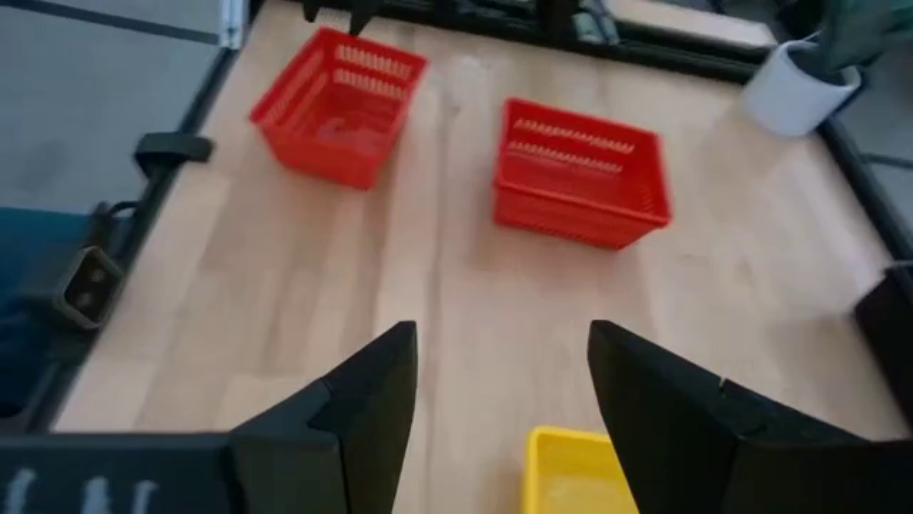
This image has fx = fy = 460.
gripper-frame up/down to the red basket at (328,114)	up by 3 cm
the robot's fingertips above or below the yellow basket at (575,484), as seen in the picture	above
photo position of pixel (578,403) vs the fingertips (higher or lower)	lower
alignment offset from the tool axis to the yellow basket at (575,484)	right by 7 cm, down by 19 cm
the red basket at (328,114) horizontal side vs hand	left
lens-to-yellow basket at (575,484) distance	30 cm
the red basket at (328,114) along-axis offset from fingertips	39 cm
